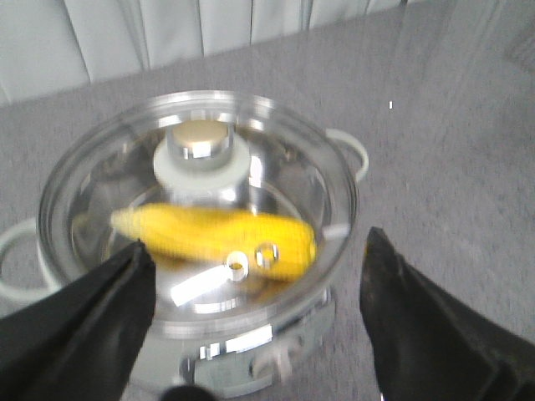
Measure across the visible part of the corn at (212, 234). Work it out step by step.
Real span: about 4.5 cm
Opposite edges: (207, 260), (219, 208)
Span in the image = sqrt((219 - 207)^2 + (260 - 208)^2) = 53 px
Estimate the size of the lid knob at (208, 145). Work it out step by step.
Real span: about 4.3 cm
Opposite edges: (167, 145), (231, 145)
Span in the image = 231 - 167 = 64 px
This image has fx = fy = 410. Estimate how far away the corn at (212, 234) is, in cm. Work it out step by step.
Distance = focal length * real span / span in the image = 410 * 4.5 / 53 = 34.8 cm
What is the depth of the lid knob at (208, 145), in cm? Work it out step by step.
Distance = focal length * real span / span in the image = 410 * 4.3 / 64 = 27.5 cm
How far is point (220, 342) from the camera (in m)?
0.25
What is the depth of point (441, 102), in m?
0.64
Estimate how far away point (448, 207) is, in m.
0.49
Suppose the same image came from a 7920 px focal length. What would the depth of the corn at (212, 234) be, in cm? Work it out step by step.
Distance = focal length * real span / span in the image = 7920 * 4.5 / 53 = 672.5 cm
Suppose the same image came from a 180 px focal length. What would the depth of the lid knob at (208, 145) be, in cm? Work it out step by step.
Distance = focal length * real span / span in the image = 180 * 4.3 / 64 = 12.1 cm
